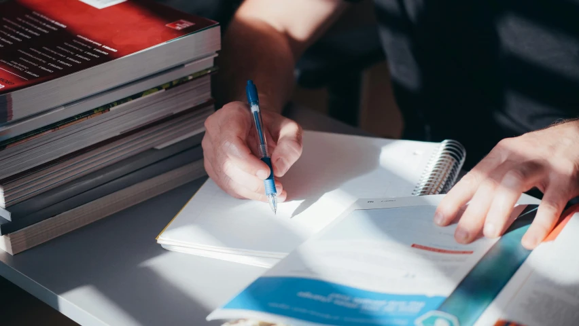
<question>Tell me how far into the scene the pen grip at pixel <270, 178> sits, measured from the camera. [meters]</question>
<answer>0.872</answer>
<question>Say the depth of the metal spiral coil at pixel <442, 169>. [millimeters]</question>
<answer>916</answer>
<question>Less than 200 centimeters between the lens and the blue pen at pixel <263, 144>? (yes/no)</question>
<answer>yes</answer>
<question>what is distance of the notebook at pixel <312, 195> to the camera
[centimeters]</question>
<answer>89.9</answer>
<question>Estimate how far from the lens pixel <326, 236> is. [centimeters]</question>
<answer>80.2</answer>
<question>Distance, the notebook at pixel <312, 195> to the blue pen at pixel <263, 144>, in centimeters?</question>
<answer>7.1</answer>
